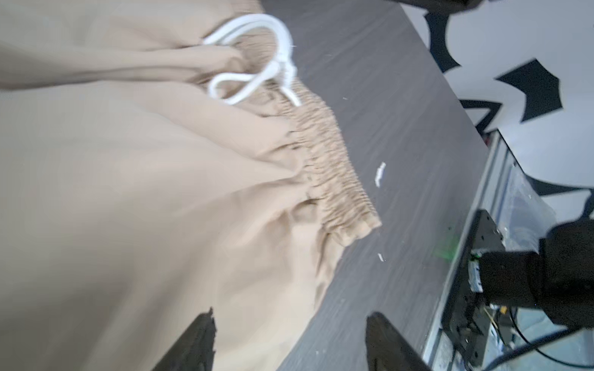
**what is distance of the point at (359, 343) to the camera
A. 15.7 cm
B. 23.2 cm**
B

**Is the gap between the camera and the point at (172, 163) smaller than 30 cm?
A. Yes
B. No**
A

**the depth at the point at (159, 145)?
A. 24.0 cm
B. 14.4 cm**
B

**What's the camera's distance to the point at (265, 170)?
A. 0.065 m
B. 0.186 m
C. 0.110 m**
B

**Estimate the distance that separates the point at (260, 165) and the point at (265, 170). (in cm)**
0.6 cm

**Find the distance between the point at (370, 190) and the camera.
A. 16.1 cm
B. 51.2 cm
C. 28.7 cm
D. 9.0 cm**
C

